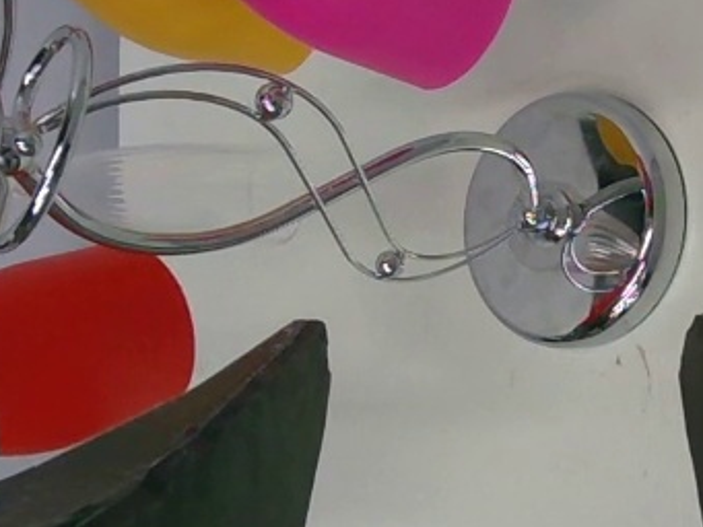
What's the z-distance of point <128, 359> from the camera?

About 38.7 cm from the camera.

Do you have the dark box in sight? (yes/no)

No

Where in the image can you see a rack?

<578, 219>

